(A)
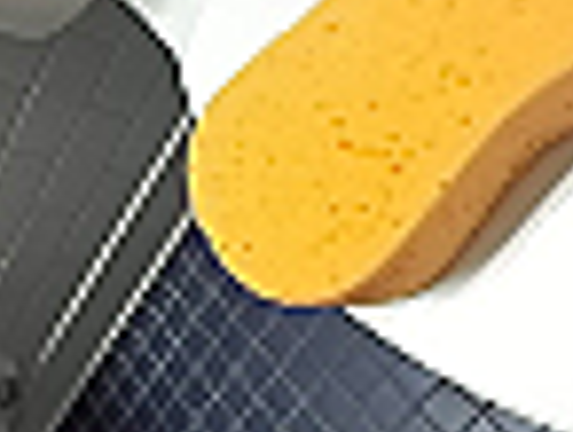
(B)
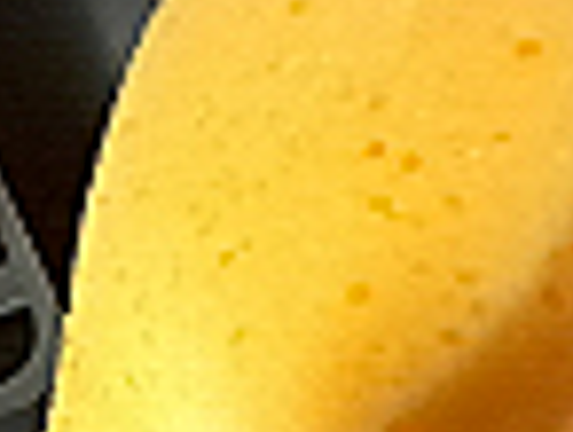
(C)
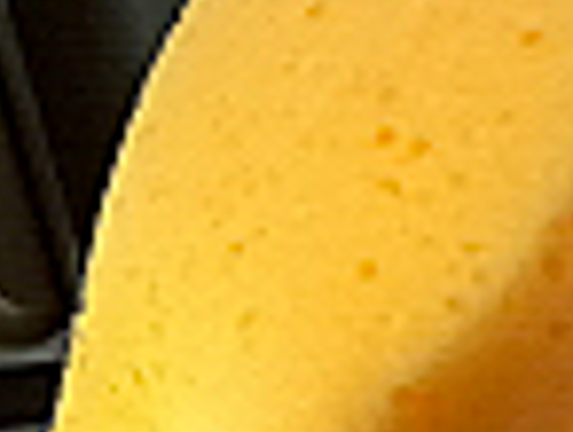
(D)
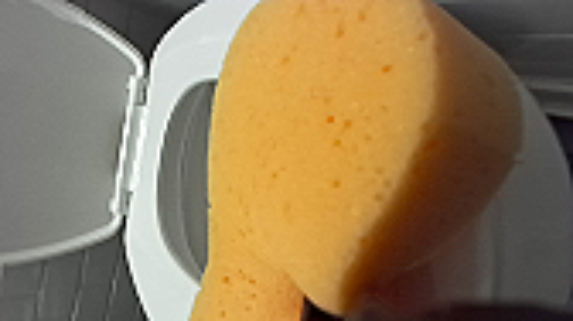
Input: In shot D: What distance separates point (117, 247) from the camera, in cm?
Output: 78.2 cm
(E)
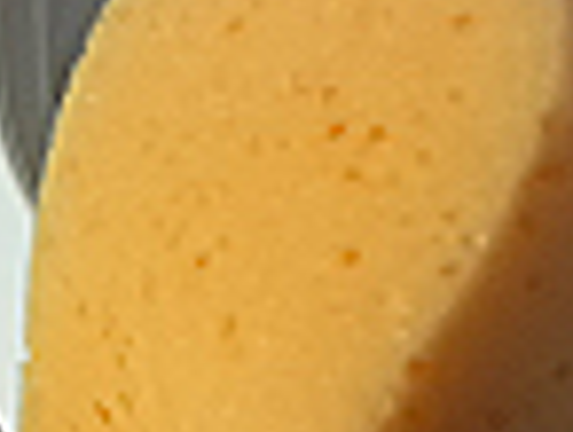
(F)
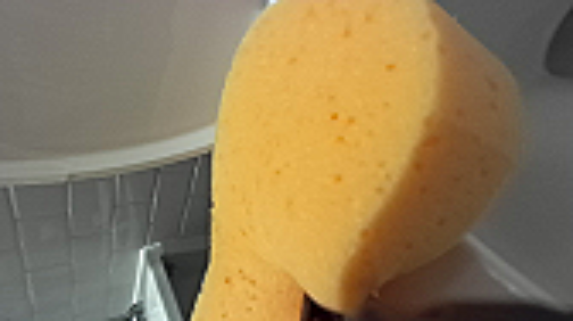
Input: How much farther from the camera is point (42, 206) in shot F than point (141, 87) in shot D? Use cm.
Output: 10.4 cm
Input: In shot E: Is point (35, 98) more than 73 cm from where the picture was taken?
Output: no
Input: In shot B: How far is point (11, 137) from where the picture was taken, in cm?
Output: 19.0 cm
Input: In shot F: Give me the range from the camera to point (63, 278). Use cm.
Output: 66.8 cm
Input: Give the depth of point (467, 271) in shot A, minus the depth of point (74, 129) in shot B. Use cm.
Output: 11.6 cm
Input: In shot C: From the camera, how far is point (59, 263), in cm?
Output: 25.6 cm
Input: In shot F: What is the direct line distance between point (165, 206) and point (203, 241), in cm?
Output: 18.3 cm
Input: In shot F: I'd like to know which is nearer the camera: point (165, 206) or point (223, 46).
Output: point (223, 46)
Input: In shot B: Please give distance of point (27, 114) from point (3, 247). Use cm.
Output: 4.2 cm
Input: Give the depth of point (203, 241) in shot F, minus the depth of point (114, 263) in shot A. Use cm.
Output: -17.3 cm
